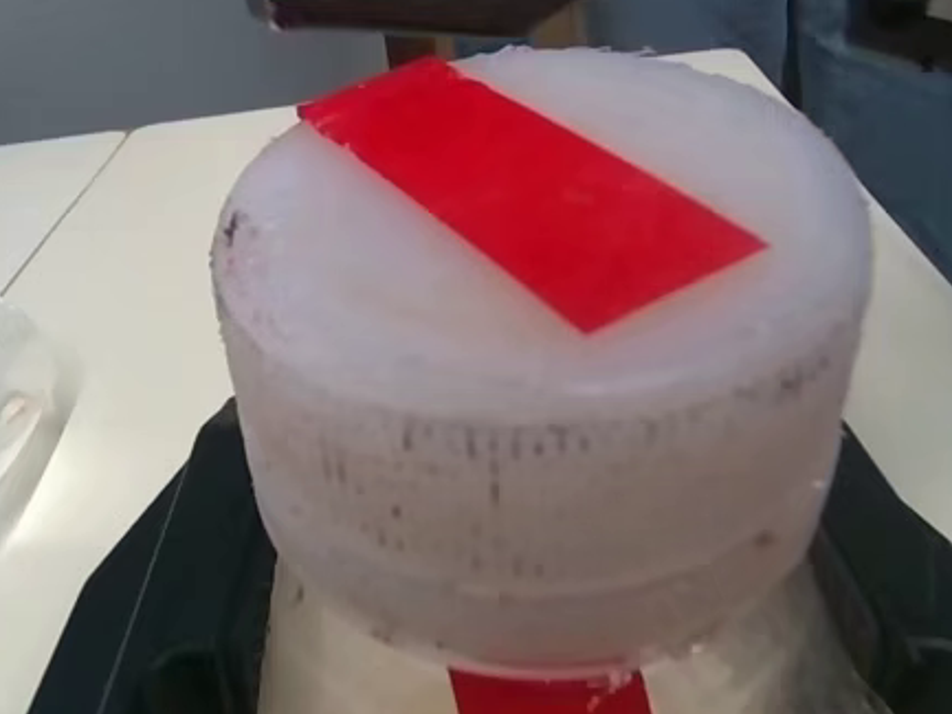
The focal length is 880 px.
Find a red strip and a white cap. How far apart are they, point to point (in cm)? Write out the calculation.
Red strip: pixel (592, 231), depth ≈ 5.7 cm
White cap: pixel (627, 484), depth ≈ 5.2 cm
Gap in the image plane ≈ 1.6 cm
Depth gap = 5.7 - 5.2 = 0.5 cm
Total distance = √(gap in the image plane² + depth gap²) = √(1.6² + 0.5²) = 1.7 cm
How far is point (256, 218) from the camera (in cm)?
6.1
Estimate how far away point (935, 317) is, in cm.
30.7
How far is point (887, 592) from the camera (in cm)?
6.3
